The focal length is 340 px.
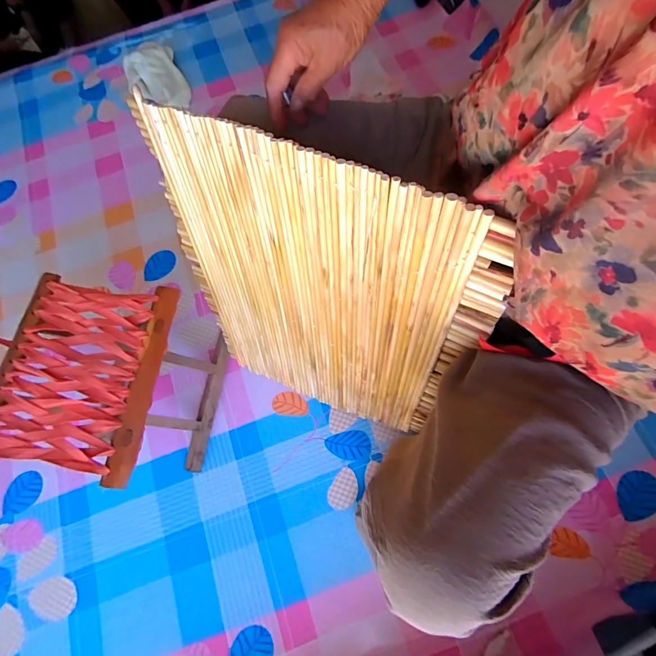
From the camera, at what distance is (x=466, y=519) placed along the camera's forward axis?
245mm

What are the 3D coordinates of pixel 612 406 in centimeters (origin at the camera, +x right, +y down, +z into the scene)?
(24.8, 6.8, 29.4)

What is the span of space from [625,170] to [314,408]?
2.000ft

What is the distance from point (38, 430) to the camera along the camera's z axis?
1.508 feet

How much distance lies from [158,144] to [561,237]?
0.404 m

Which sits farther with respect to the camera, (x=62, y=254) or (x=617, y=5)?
(x=62, y=254)

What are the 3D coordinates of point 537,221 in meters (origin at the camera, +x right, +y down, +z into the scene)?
(0.139, -0.070, 0.224)

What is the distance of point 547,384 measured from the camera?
0.979 ft

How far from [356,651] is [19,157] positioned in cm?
141.1

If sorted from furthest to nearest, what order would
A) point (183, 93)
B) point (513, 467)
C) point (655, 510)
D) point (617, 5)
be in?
point (183, 93)
point (655, 510)
point (513, 467)
point (617, 5)

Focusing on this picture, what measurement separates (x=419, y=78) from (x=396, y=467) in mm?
989

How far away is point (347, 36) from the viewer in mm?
288

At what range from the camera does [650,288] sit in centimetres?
18.2

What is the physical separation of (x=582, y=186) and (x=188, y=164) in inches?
14.51

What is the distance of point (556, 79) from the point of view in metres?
0.177

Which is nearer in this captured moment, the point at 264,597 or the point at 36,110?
the point at 264,597

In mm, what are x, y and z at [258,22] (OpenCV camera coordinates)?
(-206, -907, 1003)

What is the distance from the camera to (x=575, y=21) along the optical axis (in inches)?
6.22

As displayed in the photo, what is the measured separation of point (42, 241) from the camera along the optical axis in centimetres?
85.1

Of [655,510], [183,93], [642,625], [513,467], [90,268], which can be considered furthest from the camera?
[183,93]

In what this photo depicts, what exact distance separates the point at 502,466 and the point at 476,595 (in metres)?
0.088

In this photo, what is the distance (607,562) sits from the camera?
57.4 cm

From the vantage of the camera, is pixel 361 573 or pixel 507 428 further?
pixel 361 573
